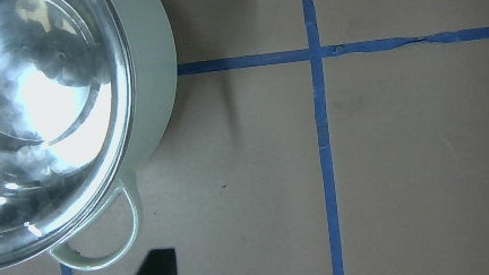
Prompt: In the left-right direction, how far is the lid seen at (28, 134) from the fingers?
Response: 22.1 cm to the left.

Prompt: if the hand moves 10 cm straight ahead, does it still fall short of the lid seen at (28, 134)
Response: Yes.

